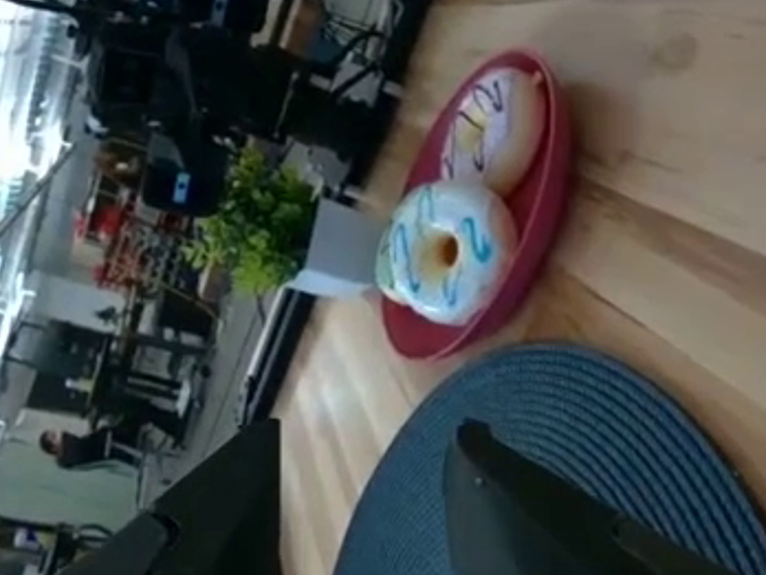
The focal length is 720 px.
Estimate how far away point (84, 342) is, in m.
4.645
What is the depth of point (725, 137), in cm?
28.1
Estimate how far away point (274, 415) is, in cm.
82.6
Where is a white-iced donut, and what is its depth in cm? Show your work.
Location: (452, 225)
Edges: (452, 181), (452, 322)
Span in the image = 322 - 181 = 141 px
Real span: about 7.9 cm
Distance = focal length * real span / span in the image = 720 * 7.9 / 141 = 40.3 cm
